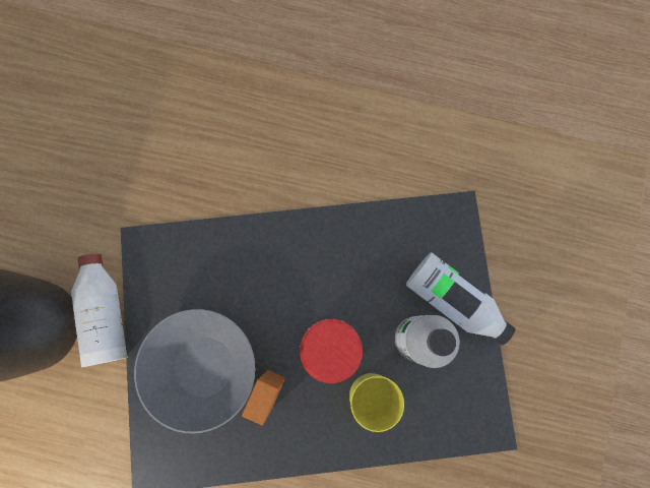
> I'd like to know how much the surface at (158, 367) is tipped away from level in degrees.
50
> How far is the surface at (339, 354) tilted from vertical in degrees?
90
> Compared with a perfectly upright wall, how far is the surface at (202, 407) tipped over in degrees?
42
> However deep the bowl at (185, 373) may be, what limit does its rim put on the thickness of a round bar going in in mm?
149
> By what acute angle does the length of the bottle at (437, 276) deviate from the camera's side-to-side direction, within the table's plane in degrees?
38
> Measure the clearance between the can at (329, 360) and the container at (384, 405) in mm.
18
